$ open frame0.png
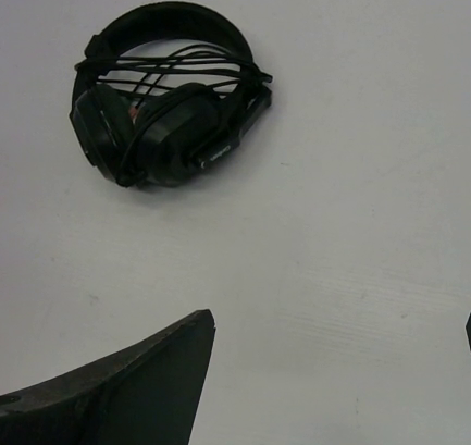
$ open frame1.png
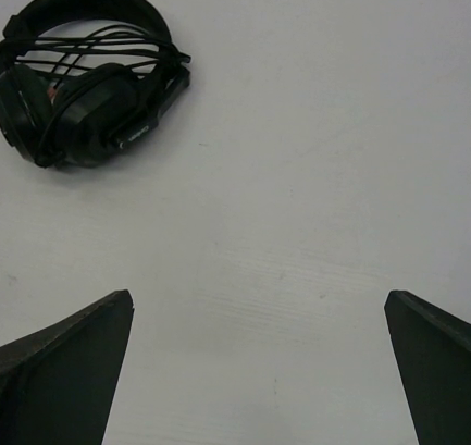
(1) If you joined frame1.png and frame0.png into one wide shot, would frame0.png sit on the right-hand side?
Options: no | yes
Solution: no
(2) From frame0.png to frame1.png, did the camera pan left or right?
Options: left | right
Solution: right
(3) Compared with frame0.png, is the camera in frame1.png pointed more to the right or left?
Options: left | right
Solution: right
